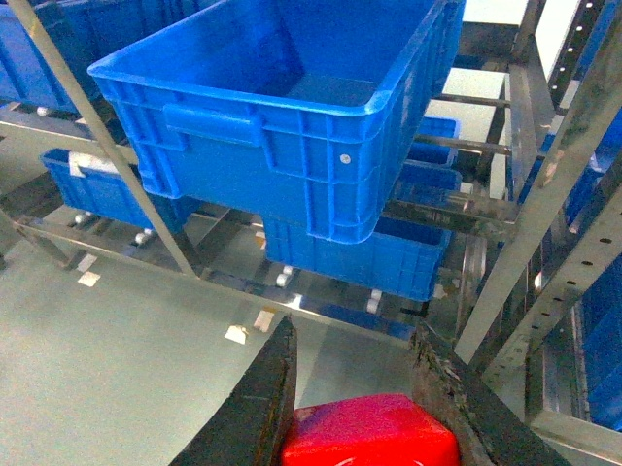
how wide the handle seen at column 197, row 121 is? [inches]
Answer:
1.1 in
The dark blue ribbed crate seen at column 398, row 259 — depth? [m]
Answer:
0.830 m
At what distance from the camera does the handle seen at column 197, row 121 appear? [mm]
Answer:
378 mm
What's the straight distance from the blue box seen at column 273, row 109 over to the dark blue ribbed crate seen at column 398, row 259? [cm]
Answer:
54.8 cm
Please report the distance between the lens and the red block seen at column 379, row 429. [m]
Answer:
0.072 m
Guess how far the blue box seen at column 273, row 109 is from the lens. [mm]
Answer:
351 mm
